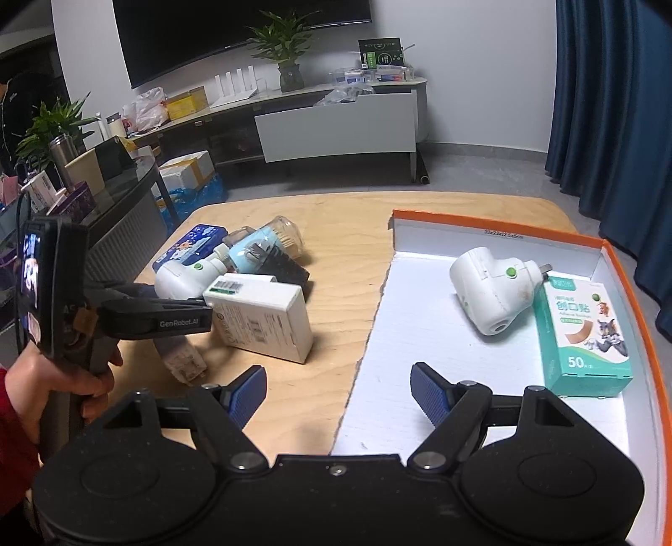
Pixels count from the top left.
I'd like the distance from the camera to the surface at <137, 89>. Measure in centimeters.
roughly 128.6 centimeters
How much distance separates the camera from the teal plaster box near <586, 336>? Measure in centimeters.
roughly 17.4 centimeters
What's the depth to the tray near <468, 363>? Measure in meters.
roughly 0.208 meters
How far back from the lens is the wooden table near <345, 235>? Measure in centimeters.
roughly 35.7 centimeters
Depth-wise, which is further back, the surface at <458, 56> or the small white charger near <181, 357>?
the surface at <458, 56>
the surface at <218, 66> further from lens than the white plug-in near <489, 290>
yes
